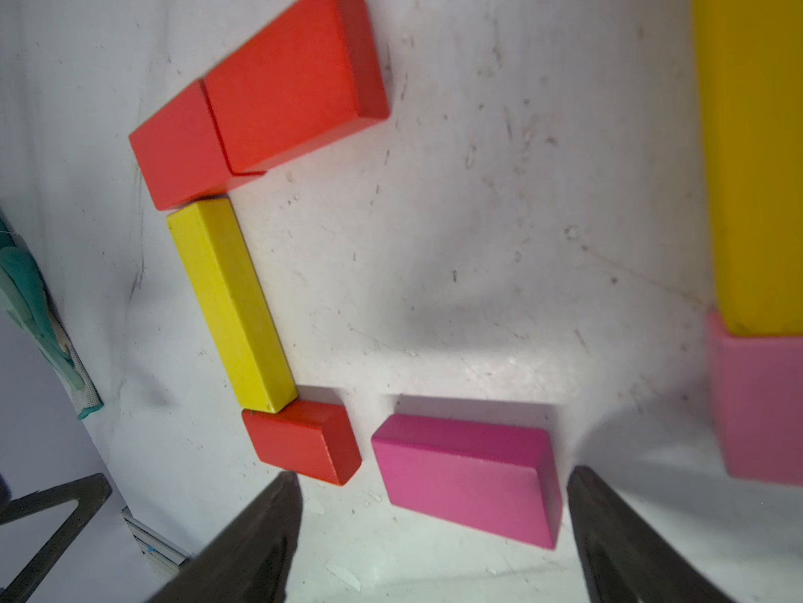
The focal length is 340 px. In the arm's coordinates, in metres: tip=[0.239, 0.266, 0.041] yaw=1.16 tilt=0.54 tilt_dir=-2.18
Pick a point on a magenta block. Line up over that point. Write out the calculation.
Magenta block: at (466, 476)
Where the gripper would land: (455, 454)
Error right in the image ≈ 0.005 m
Error up in the image ≈ -0.006 m
Image right, in the arm's axes = (cos(yaw), sin(yaw)) = (cos(1.16), sin(1.16)) = (0.399, 0.917)
Image up, in the arm's axes = (-sin(yaw), cos(yaw)) = (-0.917, 0.399)
Move = error right × image right + error up × image up = 0.005 × (0.399, 0.917) + (-0.006) × (-0.917, 0.399) = (0.007, 0.002) m
Goal = tip + move = (0.239, 0.266) + (0.007, 0.002) = (0.246, 0.268) m
Length of the move = √(0.007² + 0.002²) = 0.007 m
Lined up before the move (within 0.02 m)? 0.007 < 0.02, so yes
